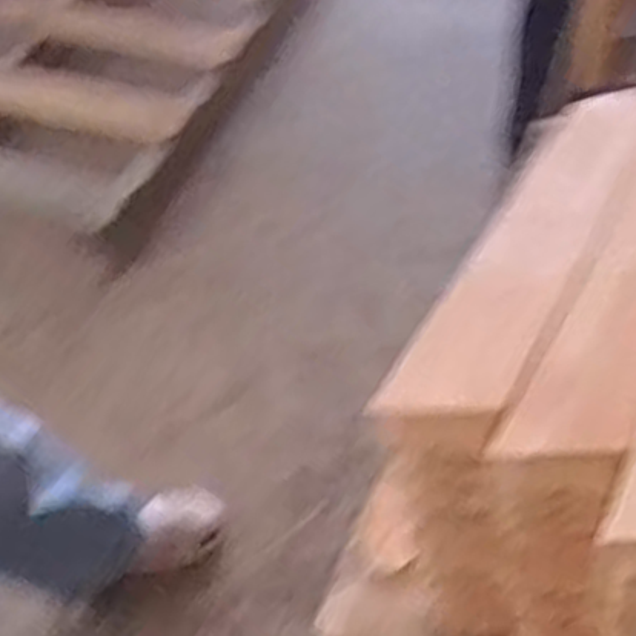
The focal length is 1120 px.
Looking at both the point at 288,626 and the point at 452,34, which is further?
the point at 452,34

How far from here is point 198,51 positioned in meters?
1.952

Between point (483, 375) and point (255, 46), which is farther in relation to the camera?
point (255, 46)

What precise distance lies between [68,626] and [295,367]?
1.620ft

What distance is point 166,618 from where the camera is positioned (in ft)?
4.885

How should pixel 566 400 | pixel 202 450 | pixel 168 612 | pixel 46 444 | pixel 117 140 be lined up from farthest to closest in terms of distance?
pixel 117 140 → pixel 202 450 → pixel 168 612 → pixel 46 444 → pixel 566 400

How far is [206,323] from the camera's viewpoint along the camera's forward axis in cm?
176.7

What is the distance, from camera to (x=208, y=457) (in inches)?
65.81

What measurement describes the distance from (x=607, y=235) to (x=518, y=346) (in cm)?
9.0

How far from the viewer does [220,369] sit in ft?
5.672

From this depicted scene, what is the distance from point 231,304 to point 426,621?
3.369 feet

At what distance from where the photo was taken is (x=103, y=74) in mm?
2057

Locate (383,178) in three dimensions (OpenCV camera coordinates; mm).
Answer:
(107, -227, 1820)

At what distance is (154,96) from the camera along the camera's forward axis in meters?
1.982

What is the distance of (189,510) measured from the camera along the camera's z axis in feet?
5.147

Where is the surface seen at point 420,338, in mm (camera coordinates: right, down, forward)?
(55, 11, 601)

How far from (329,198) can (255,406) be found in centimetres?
36.7

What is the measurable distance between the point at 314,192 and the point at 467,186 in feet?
0.834

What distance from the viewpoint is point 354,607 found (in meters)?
0.814

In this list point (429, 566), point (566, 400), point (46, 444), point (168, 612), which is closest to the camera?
point (566, 400)

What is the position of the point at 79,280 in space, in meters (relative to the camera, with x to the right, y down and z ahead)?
(-0.380, -0.062, 1.821)

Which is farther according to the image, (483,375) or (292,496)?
(292,496)

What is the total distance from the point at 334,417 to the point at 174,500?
258mm
